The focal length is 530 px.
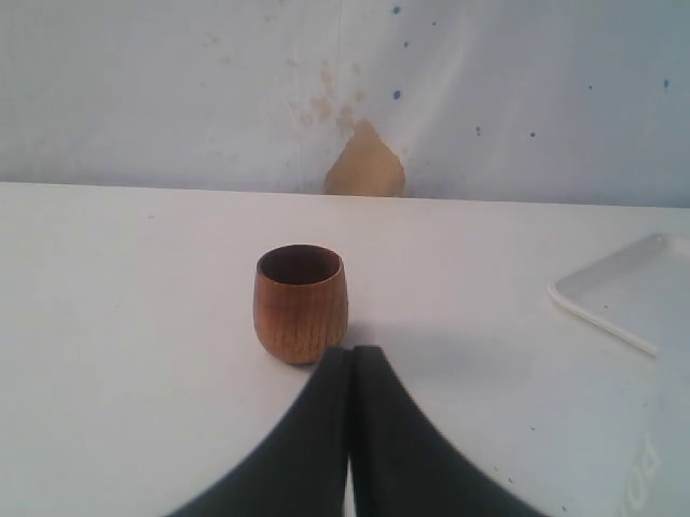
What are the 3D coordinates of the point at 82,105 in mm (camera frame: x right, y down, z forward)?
(-332, -165, 681)

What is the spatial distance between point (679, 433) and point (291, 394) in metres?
0.264

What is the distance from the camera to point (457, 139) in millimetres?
687

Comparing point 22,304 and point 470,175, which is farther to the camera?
point 470,175

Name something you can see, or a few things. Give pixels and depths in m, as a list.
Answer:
- tray [632,291]: 0.516 m
- wood cup [300,303]: 0.375 m

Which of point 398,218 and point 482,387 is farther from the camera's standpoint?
point 398,218

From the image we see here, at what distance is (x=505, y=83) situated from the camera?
652 millimetres

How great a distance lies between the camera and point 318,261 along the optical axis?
429 millimetres

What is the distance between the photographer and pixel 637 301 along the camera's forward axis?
0.501m

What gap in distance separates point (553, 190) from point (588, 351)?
1.088 feet

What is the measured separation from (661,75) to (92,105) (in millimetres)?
700

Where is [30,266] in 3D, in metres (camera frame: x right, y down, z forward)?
(-0.306, 0.031, 0.525)

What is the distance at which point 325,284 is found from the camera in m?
0.376

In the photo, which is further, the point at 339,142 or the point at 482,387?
the point at 339,142

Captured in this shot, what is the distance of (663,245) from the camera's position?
1.996ft

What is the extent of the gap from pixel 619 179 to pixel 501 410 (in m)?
0.461

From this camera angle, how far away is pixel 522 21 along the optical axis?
61.9cm

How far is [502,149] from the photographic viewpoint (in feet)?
2.269
